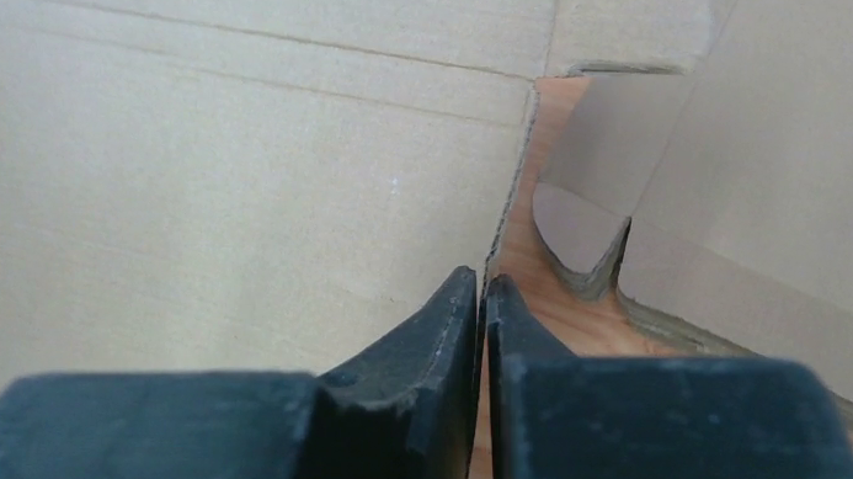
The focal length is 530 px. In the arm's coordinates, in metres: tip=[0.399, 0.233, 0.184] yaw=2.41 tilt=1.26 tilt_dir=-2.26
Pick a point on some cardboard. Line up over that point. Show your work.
Cardboard: pixel (260, 85)
Going straight down, the gripper lands at: (531, 352)
Error right in the image ≈ -0.083 m
Error up in the image ≈ 0.076 m
Image right, in the arm's axes = (cos(yaw), sin(yaw)) = (cos(2.41), sin(2.41)) = (-0.744, 0.668)
Image up, in the arm's axes = (-sin(yaw), cos(yaw)) = (-0.668, -0.744)
Move = error right * image right + error up * image up = -0.083 * (-0.744, 0.668) + 0.076 * (-0.668, -0.744) = (0.011, -0.112) m
Goal = tip + move = (0.399, 0.233) + (0.011, -0.112) = (0.410, 0.121) m
Distance to move = sqrt(0.011^2 + (-0.112)^2) = 0.113 m
Lined up before the move (within 0.02 m)? 0.113 >= 0.02, so no
